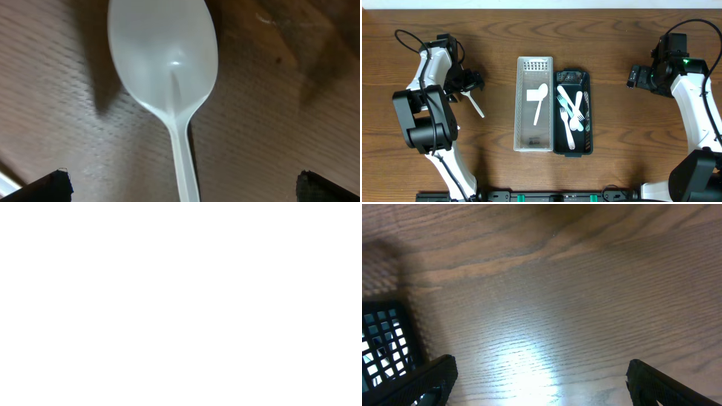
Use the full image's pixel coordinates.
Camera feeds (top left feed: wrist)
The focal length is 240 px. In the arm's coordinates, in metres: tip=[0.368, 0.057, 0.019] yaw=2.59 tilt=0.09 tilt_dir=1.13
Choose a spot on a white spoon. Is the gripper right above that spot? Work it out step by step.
White spoon: pixel (162, 39)
Going straight down, the gripper lands at: (178, 143)
Error right in the image: about -0.006 m
Error up in the image: about 0.050 m
Image right, in the arm's axes = (cos(yaw), sin(yaw)) = (cos(2.59), sin(2.59)) = (-0.852, 0.524)
Image up, in the arm's axes = (-sin(yaw), cos(yaw)) = (-0.524, -0.852)
Move = error right * image right + error up * image up = -0.006 * (-0.852, 0.524) + 0.050 * (-0.524, -0.852) = (-0.021, -0.046) m
New position = tip + move = (0.368, 0.057) + (-0.021, -0.046) = (0.347, 0.011) m
Distance to move = sqrt((-0.021)^2 + (-0.046)^2) = 0.051 m
Lined up (within 0.02 m)? 0.051 >= 0.02, so no
